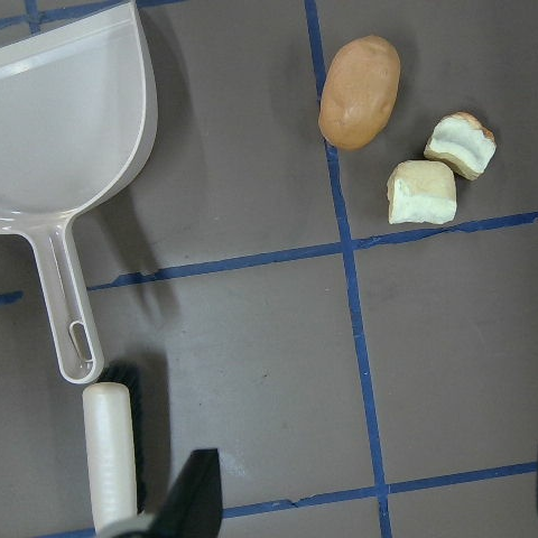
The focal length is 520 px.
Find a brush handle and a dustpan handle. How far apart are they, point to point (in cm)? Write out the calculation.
Brush handle: at (105, 400), depth: about 43.1 cm
Dustpan handle: at (79, 350), depth: about 40.1 cm
Gap across the image: about 4.7 cm
Depth gap = 43.1 - 40.1 = 3.0 cm
Straight-line distance = sqrt(gap across the image^2 + depth gap^2) = sqrt(4.7^2 + 3.0^2) = 5.6 cm
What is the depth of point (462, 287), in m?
0.482
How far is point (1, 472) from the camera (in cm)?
49.6
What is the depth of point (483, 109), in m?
0.466
